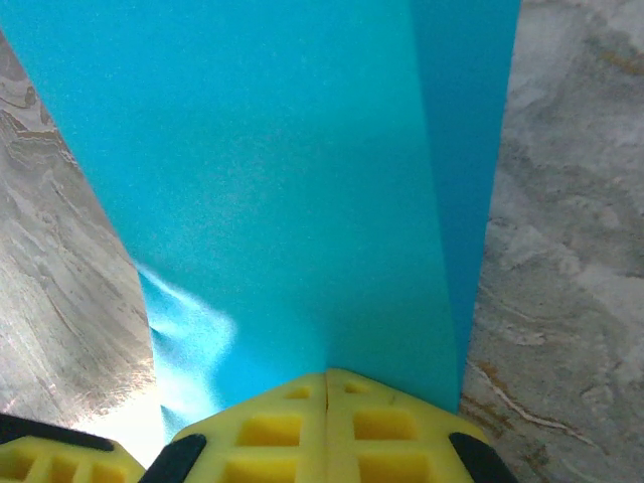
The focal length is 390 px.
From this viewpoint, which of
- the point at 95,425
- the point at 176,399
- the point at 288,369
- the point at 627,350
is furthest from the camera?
the point at 95,425

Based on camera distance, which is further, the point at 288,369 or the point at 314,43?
the point at 288,369

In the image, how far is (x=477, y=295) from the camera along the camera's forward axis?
0.071 meters

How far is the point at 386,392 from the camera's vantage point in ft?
0.256

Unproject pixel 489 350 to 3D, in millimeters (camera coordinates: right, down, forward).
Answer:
(31, 20, 72)

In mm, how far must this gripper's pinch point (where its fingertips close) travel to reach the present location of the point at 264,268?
33

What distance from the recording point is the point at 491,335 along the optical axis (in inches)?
2.82

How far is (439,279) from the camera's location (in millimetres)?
73

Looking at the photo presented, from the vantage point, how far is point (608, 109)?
56 millimetres

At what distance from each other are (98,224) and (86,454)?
0.075 metres

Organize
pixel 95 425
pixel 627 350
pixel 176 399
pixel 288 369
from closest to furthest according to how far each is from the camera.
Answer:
pixel 627 350
pixel 288 369
pixel 176 399
pixel 95 425

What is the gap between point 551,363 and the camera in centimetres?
6.7

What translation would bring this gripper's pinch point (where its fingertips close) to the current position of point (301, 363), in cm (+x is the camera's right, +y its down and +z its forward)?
(-0.6, -0.5, 0.4)

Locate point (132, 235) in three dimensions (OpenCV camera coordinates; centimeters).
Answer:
(-6.1, -0.2, 12.6)

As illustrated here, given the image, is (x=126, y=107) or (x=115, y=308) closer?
(x=126, y=107)

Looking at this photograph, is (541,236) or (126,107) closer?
(541,236)

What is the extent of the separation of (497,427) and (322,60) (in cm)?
7.7

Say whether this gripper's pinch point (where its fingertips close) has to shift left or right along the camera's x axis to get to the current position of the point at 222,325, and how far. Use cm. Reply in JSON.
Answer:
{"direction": "left", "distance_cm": 2.9}

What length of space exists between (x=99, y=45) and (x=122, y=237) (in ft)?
0.190

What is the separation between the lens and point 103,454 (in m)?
0.124

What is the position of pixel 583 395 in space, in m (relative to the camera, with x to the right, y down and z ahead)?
(0.044, 0.026, 0.065)

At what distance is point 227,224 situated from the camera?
0.327ft

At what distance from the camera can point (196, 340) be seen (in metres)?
0.119

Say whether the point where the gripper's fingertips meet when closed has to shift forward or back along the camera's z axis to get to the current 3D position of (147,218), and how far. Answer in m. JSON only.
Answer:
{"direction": "forward", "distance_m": 0.026}

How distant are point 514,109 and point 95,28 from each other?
0.371 feet

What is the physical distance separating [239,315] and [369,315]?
0.039 metres

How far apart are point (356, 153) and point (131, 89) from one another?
0.072 m
